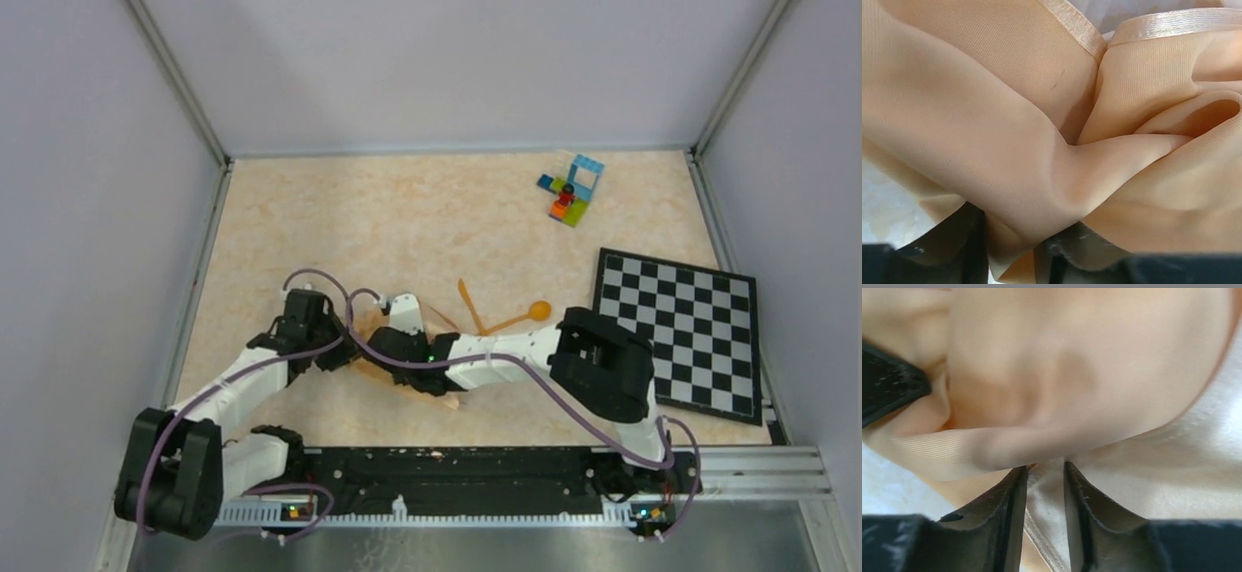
From where this photo was taken, how far away is the peach napkin located at 1004,115 in inches? Number only. -> 4.4
From where this photo was taken, how far away is the surface at 1227,91 in inches? Number only. -> 5.8
From where this photo was taken, how far away is the surface at 916,106 in inches? Number only. -> 3.9
From where this photo was taken, how far away is the surface at 1138,206 in inches? Number only. -> 5.9
From where this photo was taken, how far away is the surface at 926,94 in inches? Number only. -> 4.0
From where this photo was taken, how far away is the surface at 1157,168 in inches? Number only. -> 5.6
Tell me the distance from the camera to the surface at 913,21. (in inches) Number only. -> 4.2
